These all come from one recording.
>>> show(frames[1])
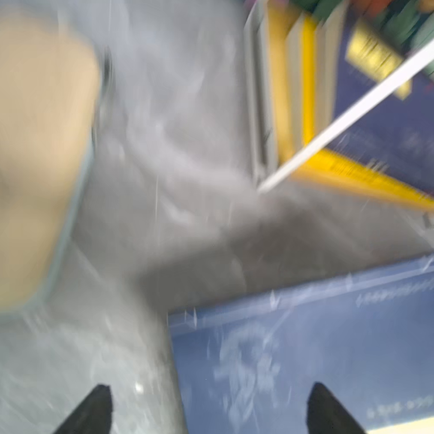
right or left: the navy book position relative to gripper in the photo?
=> Right.
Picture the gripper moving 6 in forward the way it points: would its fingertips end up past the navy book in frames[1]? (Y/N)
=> Y.
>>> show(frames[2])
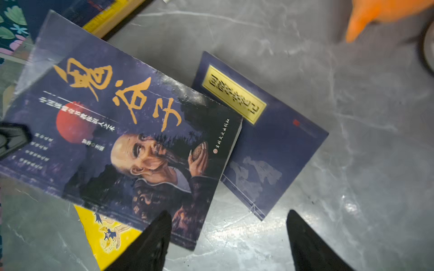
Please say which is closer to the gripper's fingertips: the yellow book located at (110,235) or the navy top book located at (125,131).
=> The navy top book.
